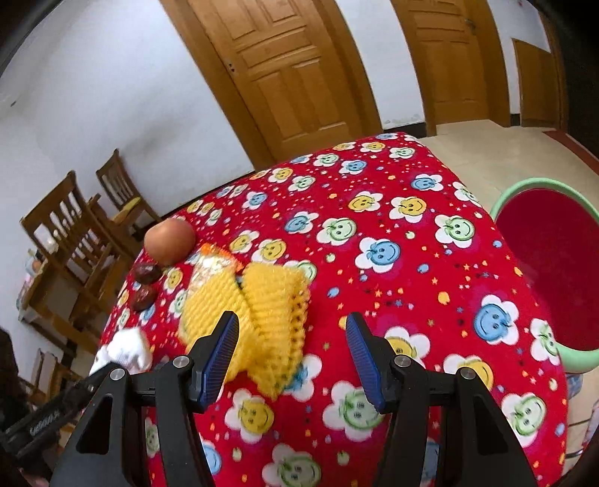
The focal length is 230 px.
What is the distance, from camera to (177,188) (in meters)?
1.695

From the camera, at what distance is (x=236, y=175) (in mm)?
1659

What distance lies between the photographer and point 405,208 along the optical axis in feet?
0.659

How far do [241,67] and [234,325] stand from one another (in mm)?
1832

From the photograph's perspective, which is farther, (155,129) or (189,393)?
(155,129)

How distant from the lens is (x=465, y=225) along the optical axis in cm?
16.0

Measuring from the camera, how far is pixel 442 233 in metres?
0.167

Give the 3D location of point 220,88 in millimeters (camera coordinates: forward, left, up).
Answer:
(1204, 501, 1137)

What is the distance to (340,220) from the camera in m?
0.227

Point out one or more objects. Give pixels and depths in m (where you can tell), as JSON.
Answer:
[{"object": "snack wrapper", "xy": [211, 268], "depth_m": 0.196}, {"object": "yellow foam fruit net", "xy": [247, 311]}]

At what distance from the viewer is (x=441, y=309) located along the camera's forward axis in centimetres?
13.3

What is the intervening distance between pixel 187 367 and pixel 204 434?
0.385 ft

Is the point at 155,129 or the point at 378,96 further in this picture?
the point at 155,129

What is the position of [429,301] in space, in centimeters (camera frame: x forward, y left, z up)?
(14.0, -9.4, -3.2)

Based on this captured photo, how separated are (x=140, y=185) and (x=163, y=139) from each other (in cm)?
50.9

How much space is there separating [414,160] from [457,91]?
1.953 metres

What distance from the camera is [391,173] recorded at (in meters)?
0.247

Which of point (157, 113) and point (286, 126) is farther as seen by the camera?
point (286, 126)
